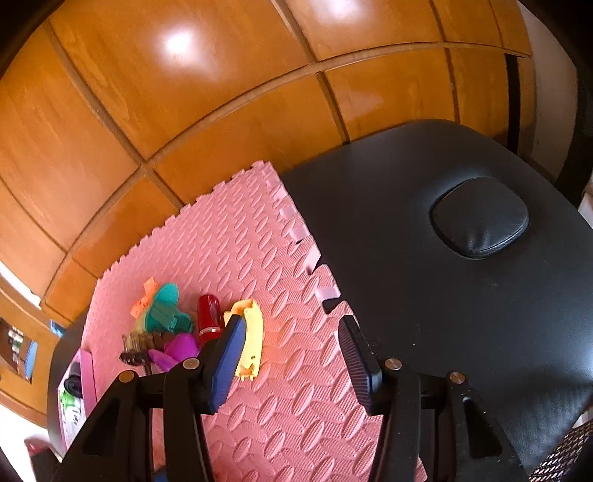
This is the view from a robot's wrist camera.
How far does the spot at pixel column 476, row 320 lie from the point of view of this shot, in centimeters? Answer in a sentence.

The spot at pixel column 476, row 320 has a depth from the camera of 14.9 cm.

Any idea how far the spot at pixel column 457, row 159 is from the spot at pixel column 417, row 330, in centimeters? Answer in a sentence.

The real-world distance between the spot at pixel column 457, row 159 and the spot at pixel column 417, row 330 is approximately 28.8 cm.

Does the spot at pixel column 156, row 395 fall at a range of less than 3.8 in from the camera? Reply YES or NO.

YES

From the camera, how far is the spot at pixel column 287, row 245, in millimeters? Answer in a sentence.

The depth of the spot at pixel column 287, row 245 is 260 mm.

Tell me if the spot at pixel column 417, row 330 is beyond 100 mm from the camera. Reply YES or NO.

YES

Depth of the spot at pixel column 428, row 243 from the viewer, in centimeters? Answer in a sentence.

The estimated depth of the spot at pixel column 428, row 243 from the camera is 21.7 cm.

